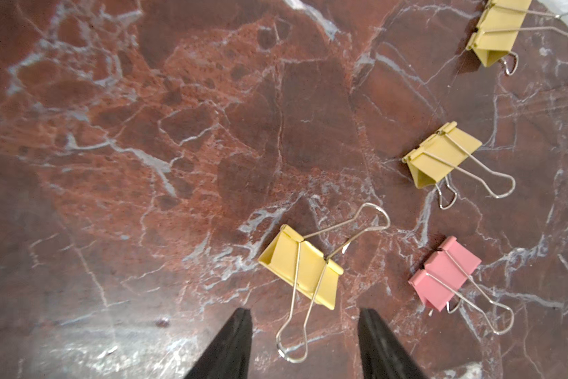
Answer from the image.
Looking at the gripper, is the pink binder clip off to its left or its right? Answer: Right
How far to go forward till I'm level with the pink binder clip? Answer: 7.2 centimetres
